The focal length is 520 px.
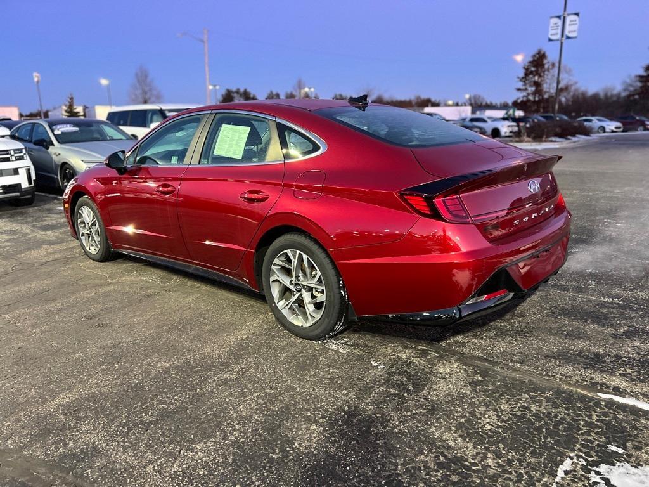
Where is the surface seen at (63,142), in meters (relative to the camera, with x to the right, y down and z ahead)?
(-4.98, -1.91, 9.81)

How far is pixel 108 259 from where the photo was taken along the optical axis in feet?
17.9

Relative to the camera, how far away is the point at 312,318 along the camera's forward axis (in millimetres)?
3455

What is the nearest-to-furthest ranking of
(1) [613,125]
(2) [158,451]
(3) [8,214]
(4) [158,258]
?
1. (2) [158,451]
2. (4) [158,258]
3. (3) [8,214]
4. (1) [613,125]

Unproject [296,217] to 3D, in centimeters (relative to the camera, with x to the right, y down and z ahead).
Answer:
(-18, -17, 329)

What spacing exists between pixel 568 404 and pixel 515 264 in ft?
2.64

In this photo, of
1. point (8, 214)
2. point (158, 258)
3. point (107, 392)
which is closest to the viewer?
point (107, 392)

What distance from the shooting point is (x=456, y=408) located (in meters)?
2.66

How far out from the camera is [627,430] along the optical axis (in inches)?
95.7

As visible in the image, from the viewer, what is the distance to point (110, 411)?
2.74 meters

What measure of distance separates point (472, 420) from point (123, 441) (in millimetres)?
1708

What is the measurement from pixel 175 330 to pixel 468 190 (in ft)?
7.43

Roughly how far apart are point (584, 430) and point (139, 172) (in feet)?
12.8

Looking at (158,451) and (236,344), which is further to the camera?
(236,344)

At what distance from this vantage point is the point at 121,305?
426cm

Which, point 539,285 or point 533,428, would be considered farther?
point 539,285

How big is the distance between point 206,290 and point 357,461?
103 inches

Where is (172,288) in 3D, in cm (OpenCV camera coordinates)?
(-137, 41, 464)

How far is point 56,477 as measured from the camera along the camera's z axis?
224 centimetres

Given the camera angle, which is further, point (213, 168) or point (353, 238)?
point (213, 168)

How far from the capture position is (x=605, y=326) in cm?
359

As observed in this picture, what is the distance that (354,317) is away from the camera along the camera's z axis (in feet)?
10.7

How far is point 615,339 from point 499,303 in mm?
972
